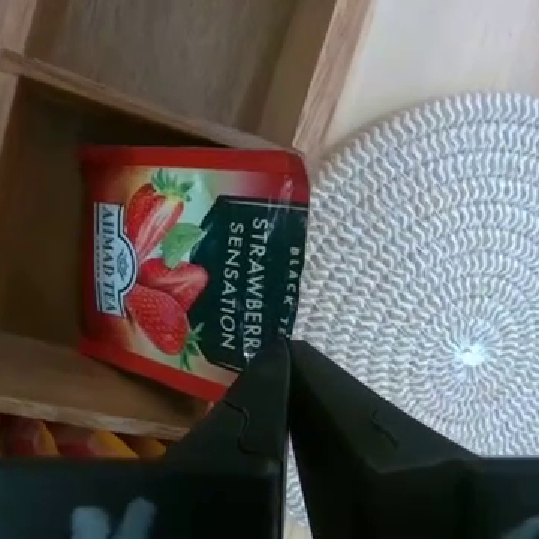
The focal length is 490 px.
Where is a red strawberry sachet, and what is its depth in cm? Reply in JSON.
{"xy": [196, 210], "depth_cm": 11.6}
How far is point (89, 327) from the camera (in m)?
0.148
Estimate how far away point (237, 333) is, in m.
0.115
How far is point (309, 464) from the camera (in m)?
0.084
